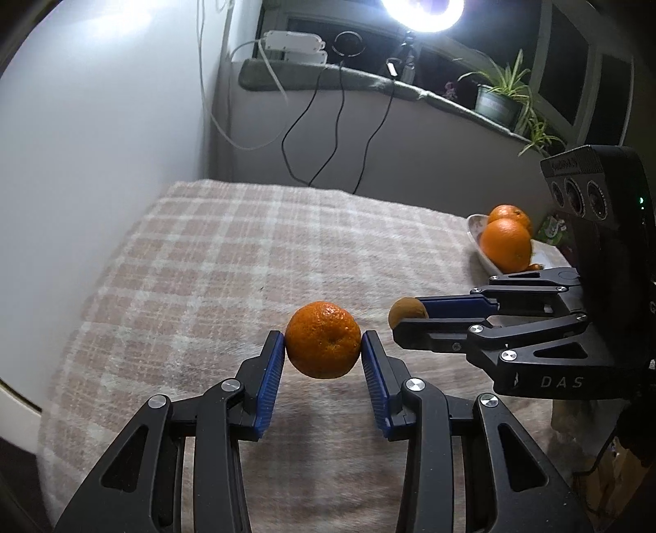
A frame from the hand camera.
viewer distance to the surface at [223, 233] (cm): 23.6
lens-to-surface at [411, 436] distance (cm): 6.5
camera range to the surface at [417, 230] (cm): 30.8
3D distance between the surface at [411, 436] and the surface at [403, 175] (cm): 63.9
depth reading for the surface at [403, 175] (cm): 59.6
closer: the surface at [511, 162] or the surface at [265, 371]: surface at [265, 371]
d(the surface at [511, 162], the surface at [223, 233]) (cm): 80.4
